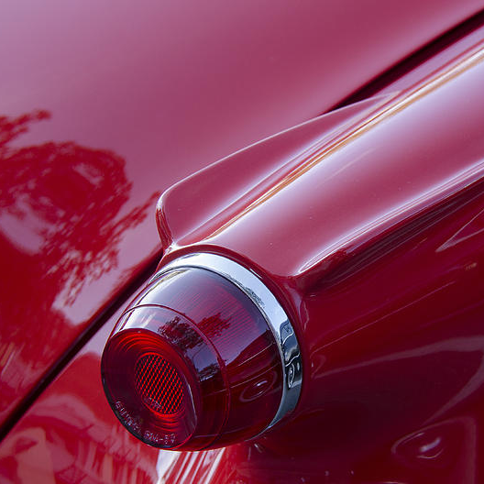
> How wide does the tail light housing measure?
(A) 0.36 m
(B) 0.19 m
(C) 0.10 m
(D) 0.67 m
(C) 0.10 m
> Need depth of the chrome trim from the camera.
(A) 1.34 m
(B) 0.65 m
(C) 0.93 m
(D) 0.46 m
(B) 0.65 m
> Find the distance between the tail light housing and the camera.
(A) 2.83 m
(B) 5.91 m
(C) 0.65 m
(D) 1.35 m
(C) 0.65 m
